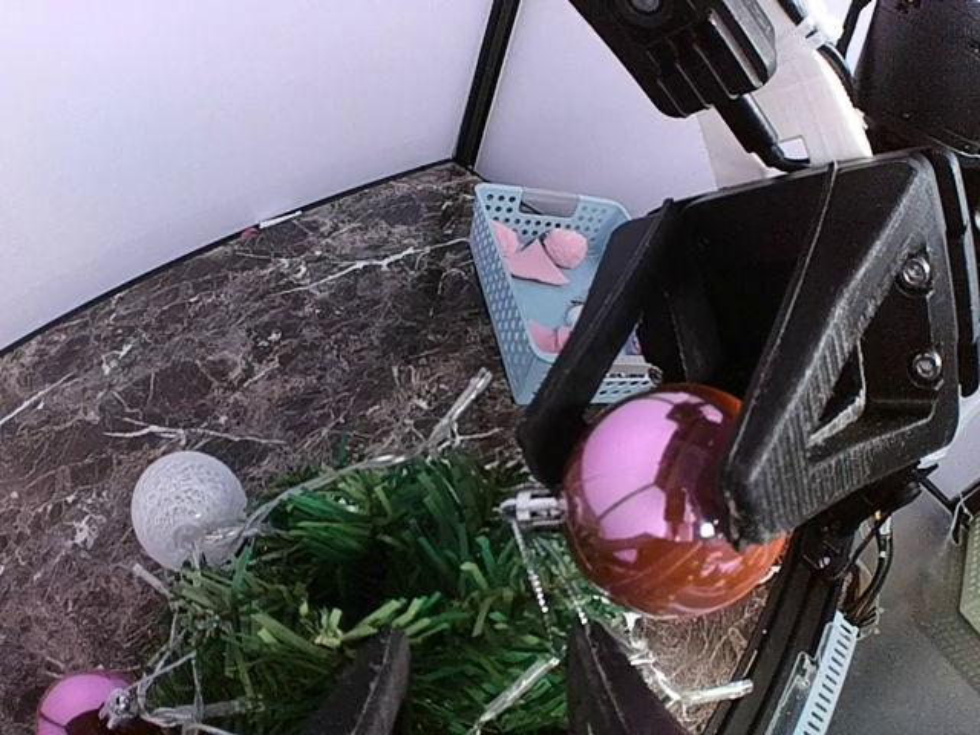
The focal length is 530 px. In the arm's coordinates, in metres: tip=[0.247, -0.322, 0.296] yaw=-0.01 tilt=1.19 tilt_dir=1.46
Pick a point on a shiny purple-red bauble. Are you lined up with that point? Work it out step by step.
Shiny purple-red bauble: pixel (648, 542)
Spot straight below the gripper: (470, 664)
Error right in the image ≈ 0.022 m
Error up in the image ≈ 0.011 m
Image right, in the arm's axes = (cos(yaw), sin(yaw)) = (cos(-0.01), sin(-0.01)) = (1.000, -0.010)
Image up, in the arm's axes = (-sin(yaw), cos(yaw)) = (0.010, 1.000)
Move = error right × image right + error up × image up = 0.022 × (1.000, -0.010) + 0.011 × (0.010, 1.000) = (0.022, 0.011) m
New position = tip + move = (0.247, -0.322) + (0.022, 0.011) = (0.269, -0.311) m
Distance to move = √(0.022² + 0.011²) = 0.025 m
Lined up (within 0.02 m)? 0.025 ≥ 0.02, so no
